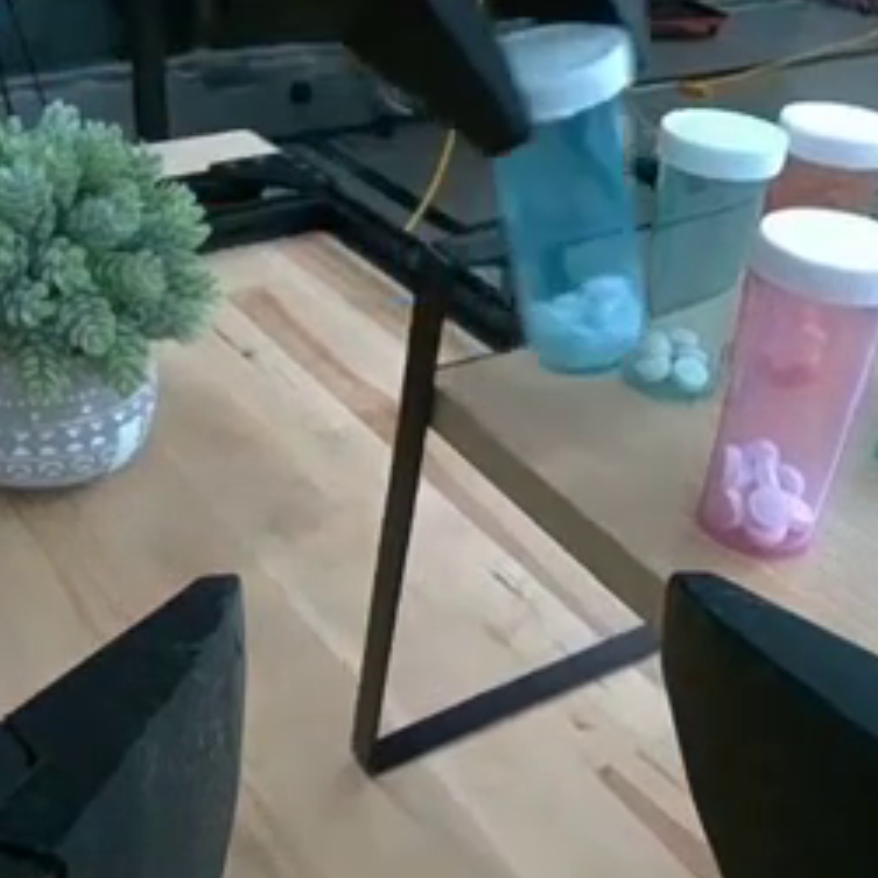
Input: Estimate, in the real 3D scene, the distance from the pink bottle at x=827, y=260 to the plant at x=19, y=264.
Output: 28.6 cm
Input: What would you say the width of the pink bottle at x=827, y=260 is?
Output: 2.3 cm
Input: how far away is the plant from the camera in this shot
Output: 39.0 cm
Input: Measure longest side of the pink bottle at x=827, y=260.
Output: 6.5 cm
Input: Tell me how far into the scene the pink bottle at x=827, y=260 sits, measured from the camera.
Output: 18.1 cm
